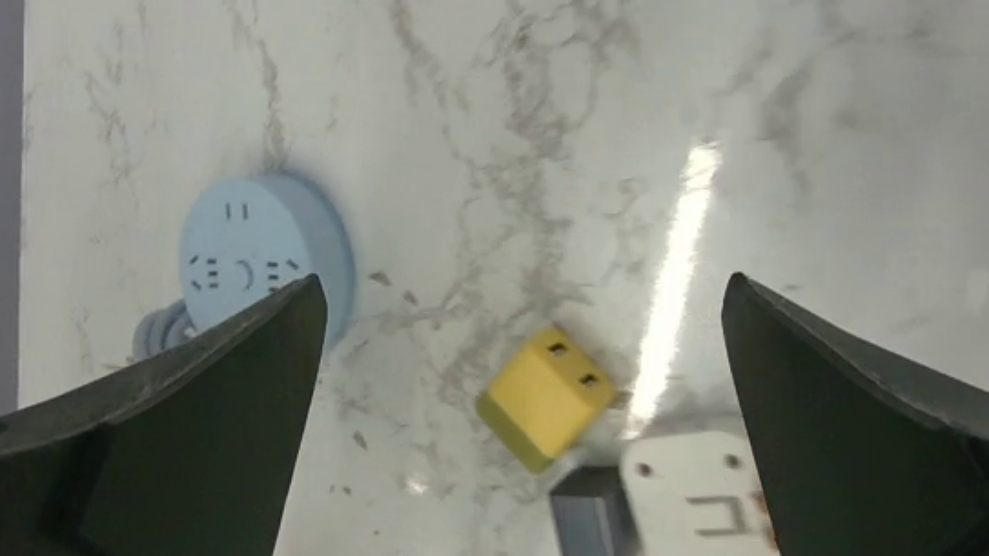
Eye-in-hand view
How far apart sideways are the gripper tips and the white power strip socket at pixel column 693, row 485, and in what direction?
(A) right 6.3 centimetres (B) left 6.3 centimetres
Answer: A
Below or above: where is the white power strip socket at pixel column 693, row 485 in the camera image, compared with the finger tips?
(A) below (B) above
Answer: A
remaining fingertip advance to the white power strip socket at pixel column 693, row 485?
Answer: 1.1 centimetres.
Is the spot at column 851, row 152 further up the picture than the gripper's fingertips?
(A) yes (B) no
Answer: A
